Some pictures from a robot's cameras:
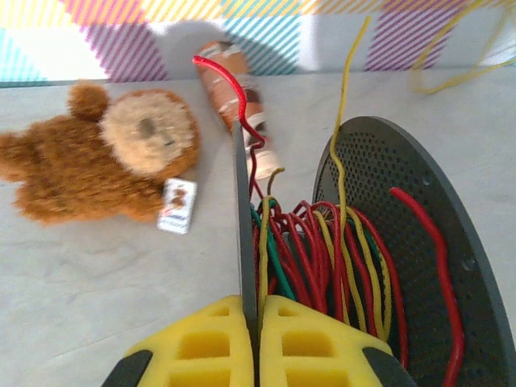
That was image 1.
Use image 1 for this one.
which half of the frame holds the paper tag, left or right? left
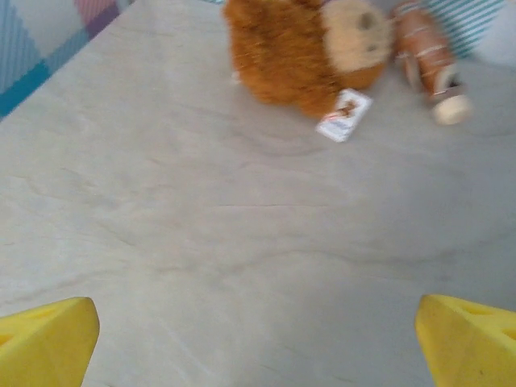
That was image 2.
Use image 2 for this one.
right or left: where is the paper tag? right
